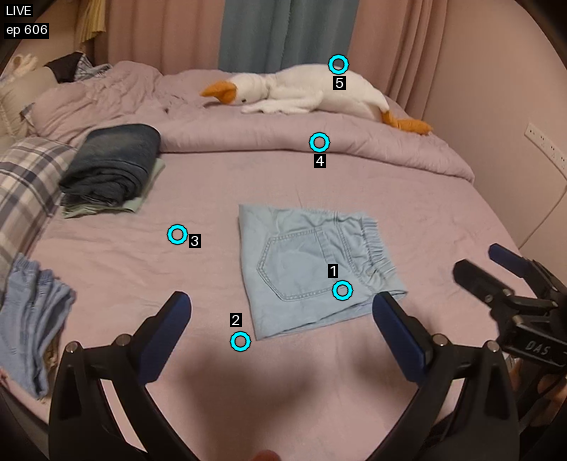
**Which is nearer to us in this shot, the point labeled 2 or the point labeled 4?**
point labeled 2

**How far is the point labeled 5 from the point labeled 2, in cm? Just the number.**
147.2

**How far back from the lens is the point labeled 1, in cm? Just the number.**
28.9

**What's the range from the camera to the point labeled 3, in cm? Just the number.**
33.2

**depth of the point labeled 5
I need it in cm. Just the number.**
103.0

